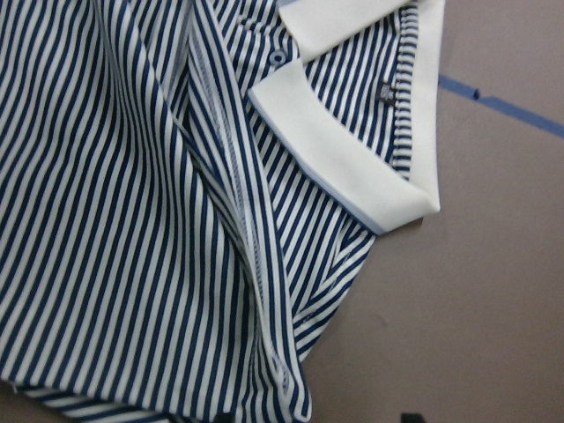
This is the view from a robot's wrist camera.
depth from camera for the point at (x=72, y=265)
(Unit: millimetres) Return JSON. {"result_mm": 204}
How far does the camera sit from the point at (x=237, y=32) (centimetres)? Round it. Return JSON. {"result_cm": 26}
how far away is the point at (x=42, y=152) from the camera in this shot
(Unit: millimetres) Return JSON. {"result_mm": 219}
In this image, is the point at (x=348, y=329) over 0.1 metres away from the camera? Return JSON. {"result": true}
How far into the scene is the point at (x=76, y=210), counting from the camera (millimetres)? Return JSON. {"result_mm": 211}
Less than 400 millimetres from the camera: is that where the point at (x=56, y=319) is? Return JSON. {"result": true}
